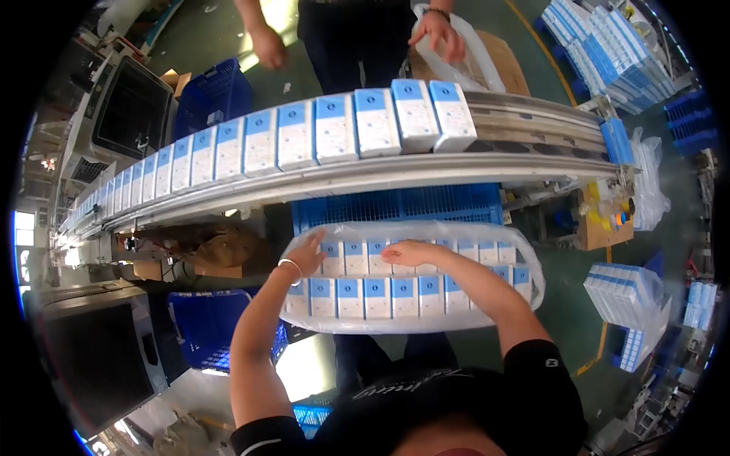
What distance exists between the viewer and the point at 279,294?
1.423 ft

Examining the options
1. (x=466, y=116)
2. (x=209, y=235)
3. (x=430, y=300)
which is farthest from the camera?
(x=209, y=235)

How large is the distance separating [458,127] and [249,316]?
0.50m

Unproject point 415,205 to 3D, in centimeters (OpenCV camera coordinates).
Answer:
(14.9, -8.9, 82.3)

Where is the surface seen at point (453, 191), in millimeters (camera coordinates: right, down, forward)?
(295, -142, 821)

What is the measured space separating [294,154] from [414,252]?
0.31 meters

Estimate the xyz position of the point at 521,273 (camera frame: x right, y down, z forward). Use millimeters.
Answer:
(407, 118, 541)

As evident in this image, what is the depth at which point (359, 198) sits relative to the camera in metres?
0.82

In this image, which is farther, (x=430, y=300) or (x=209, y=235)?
(x=209, y=235)

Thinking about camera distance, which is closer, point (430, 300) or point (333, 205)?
point (430, 300)

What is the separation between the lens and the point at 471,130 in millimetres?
356

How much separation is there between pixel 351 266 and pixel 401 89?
18.14 inches

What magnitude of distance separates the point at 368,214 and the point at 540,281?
1.983 feet

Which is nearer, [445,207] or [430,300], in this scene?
[430,300]

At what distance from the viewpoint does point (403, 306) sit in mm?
545

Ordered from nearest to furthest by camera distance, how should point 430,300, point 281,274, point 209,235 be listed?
1. point 281,274
2. point 430,300
3. point 209,235

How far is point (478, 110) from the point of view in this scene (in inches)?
17.48

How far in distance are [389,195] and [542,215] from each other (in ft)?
3.78

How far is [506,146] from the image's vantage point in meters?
0.45

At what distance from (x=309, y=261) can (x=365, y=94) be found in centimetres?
37.6

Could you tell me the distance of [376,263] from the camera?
640mm

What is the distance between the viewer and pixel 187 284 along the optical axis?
50.15 inches

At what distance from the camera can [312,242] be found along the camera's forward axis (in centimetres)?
57.1
